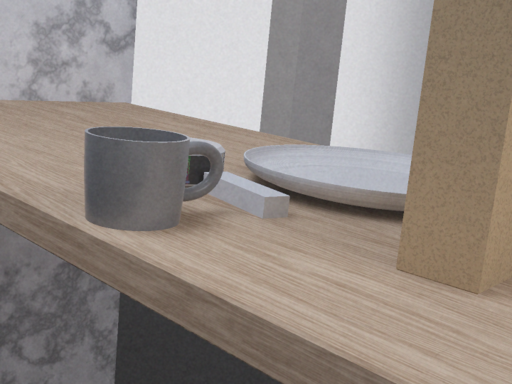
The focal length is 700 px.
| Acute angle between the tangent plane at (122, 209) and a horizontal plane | 86° |
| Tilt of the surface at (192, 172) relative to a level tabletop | 90° |
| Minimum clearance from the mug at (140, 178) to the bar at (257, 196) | 2.6 cm |
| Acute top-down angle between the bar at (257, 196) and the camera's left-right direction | 57° |
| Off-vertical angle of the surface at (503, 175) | 0° |
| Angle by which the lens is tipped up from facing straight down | 78° |
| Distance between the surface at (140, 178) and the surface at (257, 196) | 11.1 cm |
